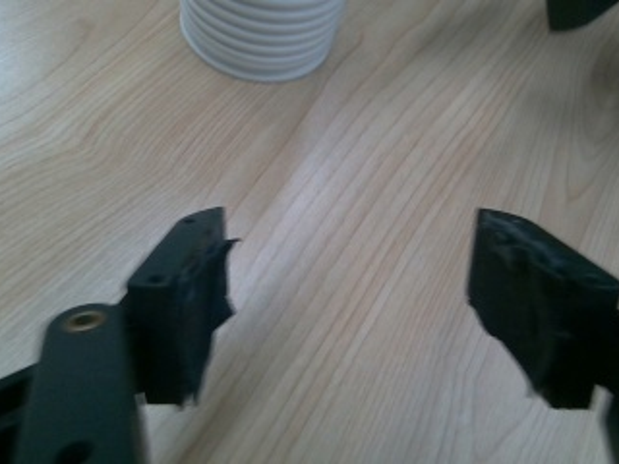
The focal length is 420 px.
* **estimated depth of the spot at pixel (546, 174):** 7.8 inches
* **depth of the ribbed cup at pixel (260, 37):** 6.7 inches
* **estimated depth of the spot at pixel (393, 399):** 5.4 inches
